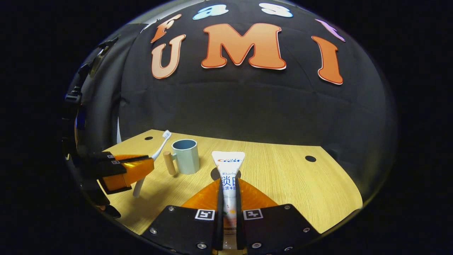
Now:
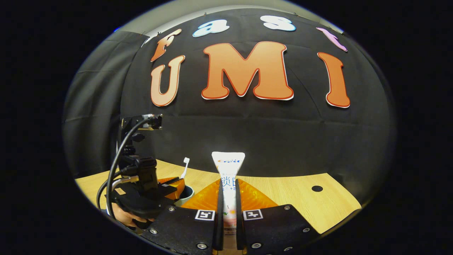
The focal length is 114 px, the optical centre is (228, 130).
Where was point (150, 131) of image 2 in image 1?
[151, 103]
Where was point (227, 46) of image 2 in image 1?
[225, 26]
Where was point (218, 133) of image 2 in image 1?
[215, 98]
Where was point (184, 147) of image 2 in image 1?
[183, 114]
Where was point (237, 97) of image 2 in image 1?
[234, 66]
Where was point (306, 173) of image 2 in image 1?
[300, 142]
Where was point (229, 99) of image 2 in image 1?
[226, 68]
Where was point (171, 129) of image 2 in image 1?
[171, 98]
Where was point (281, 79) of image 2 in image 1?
[274, 53]
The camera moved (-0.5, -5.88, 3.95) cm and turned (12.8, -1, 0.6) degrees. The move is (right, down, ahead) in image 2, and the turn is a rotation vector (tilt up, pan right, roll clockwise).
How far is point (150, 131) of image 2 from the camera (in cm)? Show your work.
Match in image 1: (151, 103)
Lens distortion: too large to triangulate
Estimated depth: about 52.5 cm
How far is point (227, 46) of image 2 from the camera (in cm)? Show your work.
Match in image 1: (225, 26)
Lens distortion: too large to triangulate
Estimated depth: about 35.4 cm
